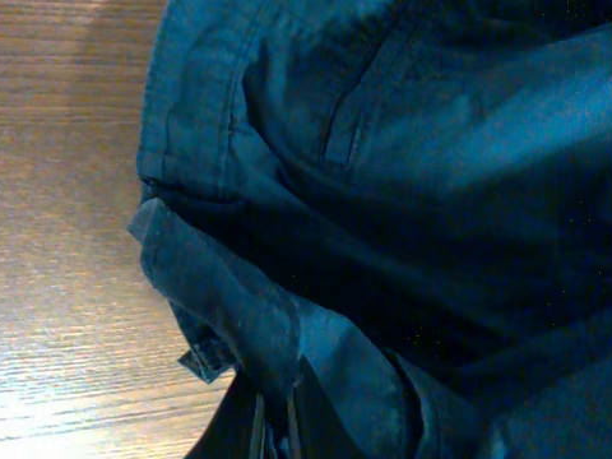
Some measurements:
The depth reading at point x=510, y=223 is 0.249 m.
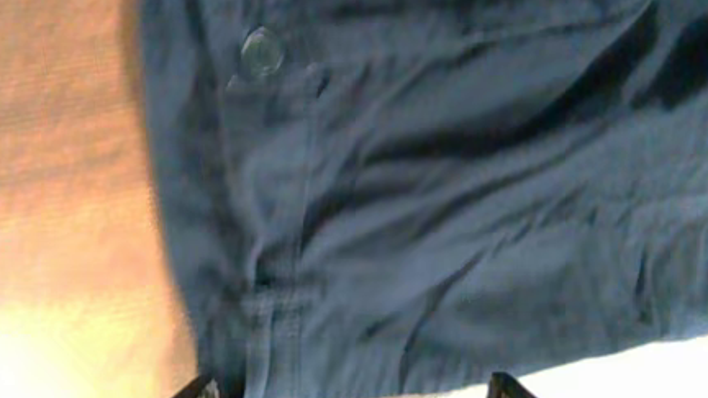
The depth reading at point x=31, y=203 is 0.227 m.
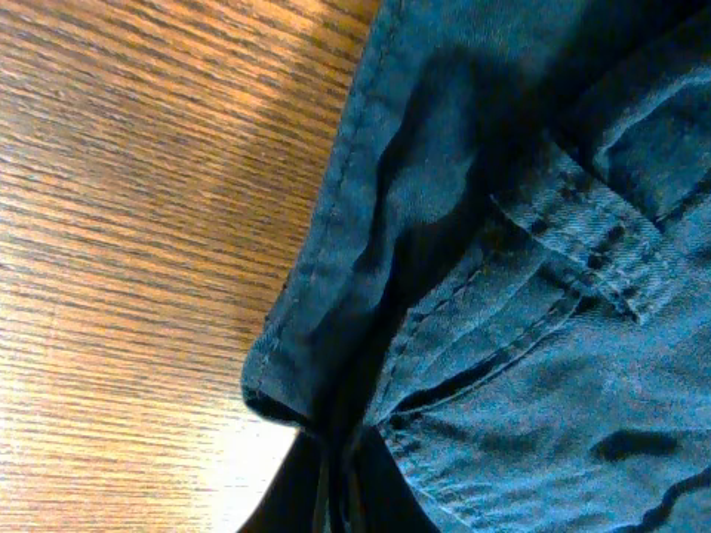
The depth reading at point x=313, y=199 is 0.077 m.
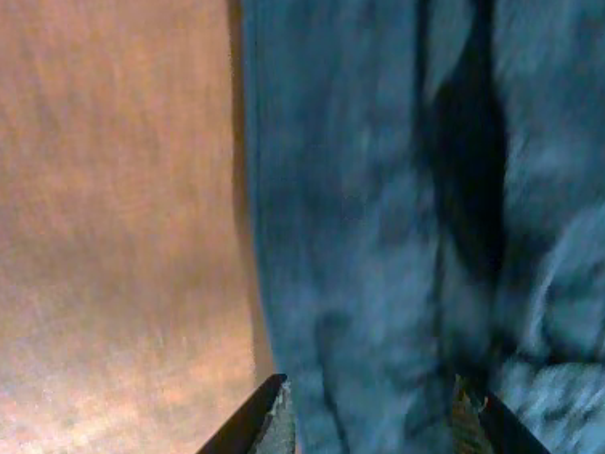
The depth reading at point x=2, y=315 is 0.117 m.
